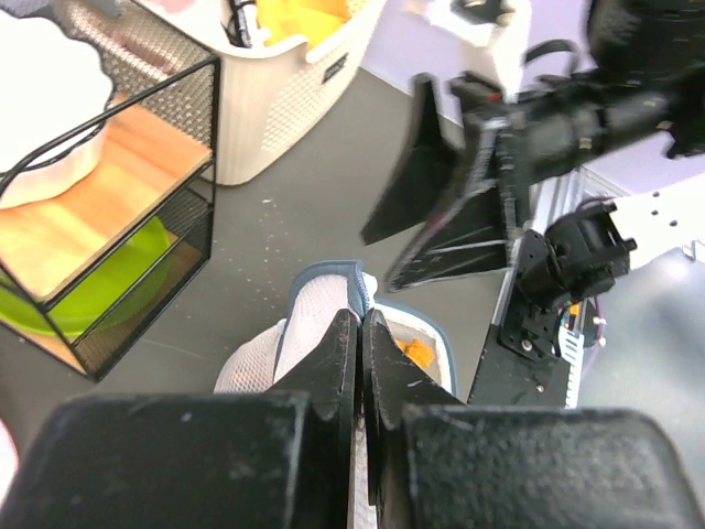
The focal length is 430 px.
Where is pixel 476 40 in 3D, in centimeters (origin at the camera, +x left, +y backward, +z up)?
(-6.1, -21.9, 11.5)

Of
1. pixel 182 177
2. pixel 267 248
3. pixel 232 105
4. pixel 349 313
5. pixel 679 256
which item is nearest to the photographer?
pixel 349 313

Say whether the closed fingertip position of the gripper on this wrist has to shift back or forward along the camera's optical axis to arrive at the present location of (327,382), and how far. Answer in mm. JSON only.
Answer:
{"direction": "back", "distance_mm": 66}

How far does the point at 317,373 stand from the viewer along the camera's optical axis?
8.9 centimetres

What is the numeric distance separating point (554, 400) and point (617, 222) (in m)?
0.21

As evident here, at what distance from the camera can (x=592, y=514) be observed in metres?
0.03

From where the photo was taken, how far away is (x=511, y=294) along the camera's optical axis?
552 mm

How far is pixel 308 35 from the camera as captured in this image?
60.5cm

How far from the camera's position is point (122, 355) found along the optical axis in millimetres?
387

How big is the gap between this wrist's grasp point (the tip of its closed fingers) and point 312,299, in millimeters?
49

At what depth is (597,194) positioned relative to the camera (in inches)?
28.42

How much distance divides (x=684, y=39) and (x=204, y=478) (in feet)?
0.91

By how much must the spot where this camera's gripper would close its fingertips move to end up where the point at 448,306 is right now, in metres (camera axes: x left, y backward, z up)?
(-0.110, -0.376, -0.032)

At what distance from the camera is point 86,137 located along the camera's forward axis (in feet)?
0.81

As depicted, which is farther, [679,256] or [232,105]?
[679,256]

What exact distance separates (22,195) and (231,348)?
0.740 feet

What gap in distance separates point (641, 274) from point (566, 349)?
0.758ft

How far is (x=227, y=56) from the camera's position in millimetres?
342

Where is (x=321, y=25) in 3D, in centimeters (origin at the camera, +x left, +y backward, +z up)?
(5.3, -61.7, 34.5)

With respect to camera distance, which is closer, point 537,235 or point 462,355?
point 462,355

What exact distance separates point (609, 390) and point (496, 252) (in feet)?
1.28

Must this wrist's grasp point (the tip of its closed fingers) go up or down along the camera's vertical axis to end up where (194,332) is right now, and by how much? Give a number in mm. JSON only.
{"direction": "down", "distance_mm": 46}

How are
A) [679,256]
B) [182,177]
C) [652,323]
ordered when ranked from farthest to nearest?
[679,256] > [652,323] > [182,177]

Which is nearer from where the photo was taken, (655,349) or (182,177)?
(182,177)

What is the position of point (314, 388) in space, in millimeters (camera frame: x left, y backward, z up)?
(8, -81, -23)

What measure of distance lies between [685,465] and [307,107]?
0.63 meters

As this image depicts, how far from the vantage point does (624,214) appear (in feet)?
1.44
